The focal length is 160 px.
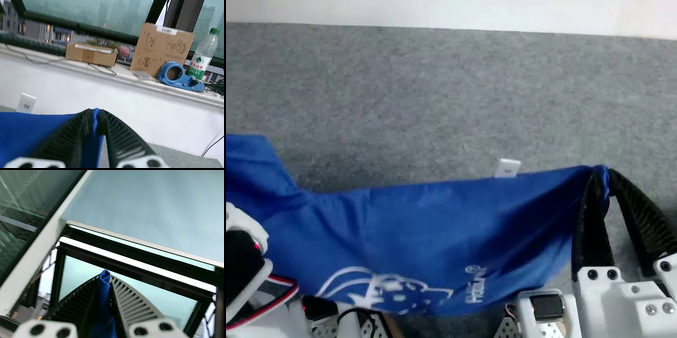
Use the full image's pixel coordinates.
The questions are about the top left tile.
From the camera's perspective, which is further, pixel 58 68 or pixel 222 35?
pixel 222 35

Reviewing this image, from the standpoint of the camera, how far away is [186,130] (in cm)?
65.2

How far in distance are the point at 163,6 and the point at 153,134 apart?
57.5 cm

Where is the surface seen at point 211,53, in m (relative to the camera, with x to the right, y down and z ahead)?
(0.389, -0.111, 0.608)

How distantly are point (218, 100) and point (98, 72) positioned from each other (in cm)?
46.0

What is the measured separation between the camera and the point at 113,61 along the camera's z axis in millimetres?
595

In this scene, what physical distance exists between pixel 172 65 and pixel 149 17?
0.320 metres

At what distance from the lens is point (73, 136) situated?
9.8 centimetres

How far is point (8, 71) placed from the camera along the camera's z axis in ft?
2.111

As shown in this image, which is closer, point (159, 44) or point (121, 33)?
point (159, 44)

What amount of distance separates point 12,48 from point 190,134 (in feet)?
2.591

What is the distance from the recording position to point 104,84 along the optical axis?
2.028 feet

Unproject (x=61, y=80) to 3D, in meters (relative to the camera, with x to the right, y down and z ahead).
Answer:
(-0.193, -0.008, 0.630)

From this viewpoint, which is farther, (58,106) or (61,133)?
(58,106)

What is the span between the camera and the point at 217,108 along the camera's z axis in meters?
0.613

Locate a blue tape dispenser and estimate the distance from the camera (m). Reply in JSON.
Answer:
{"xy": [177, 75], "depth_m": 0.612}

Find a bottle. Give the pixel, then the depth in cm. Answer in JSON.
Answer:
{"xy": [204, 52], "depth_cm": 61.2}

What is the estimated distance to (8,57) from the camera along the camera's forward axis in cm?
62.3

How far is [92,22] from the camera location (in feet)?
2.902
